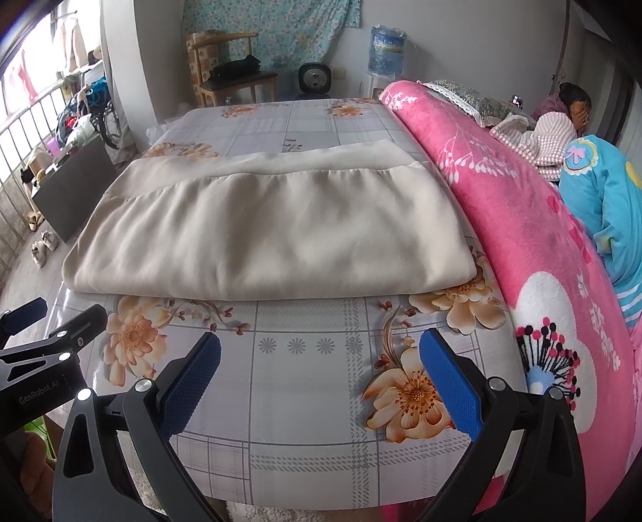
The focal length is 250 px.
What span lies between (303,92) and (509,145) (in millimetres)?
1586

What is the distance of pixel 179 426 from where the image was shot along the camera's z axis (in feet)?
0.20

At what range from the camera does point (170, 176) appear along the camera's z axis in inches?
11.32

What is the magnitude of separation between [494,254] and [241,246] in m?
0.29

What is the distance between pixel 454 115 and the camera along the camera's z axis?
0.47 m

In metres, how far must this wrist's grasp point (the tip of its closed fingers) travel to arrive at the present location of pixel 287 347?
0.09

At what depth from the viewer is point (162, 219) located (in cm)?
24.2

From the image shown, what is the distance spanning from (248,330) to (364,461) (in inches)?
5.94

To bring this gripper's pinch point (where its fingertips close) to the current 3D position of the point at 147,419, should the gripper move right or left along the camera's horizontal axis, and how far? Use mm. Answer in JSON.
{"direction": "left", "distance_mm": 49}

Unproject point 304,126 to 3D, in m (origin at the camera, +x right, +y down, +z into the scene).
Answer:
(-0.028, -0.287, 0.454)

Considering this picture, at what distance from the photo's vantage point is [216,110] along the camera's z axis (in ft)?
1.81

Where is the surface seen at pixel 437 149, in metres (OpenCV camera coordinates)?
(0.231, -0.222, 0.397)

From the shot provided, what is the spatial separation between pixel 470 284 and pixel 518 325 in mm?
78

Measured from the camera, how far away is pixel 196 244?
0.717ft

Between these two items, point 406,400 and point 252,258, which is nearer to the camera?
point 406,400

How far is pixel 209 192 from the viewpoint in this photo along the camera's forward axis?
0.818 feet

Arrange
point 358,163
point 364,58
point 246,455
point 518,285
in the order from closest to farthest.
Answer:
point 246,455 → point 518,285 → point 358,163 → point 364,58

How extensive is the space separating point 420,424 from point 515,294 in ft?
0.58

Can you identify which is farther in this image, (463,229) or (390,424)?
(463,229)

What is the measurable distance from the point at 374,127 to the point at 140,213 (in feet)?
1.47

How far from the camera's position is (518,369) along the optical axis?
0.16m

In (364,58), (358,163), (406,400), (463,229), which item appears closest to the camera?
(406,400)

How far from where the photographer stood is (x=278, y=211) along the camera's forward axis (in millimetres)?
254

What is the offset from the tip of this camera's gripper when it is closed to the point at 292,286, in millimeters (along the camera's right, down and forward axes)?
(-23, -19, 82)

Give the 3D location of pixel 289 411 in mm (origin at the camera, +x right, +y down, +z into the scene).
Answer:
(-23, 116, 171)

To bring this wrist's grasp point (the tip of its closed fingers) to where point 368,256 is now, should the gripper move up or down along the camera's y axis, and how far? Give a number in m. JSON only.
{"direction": "up", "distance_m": 0.045}

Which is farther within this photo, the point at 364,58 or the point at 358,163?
the point at 364,58
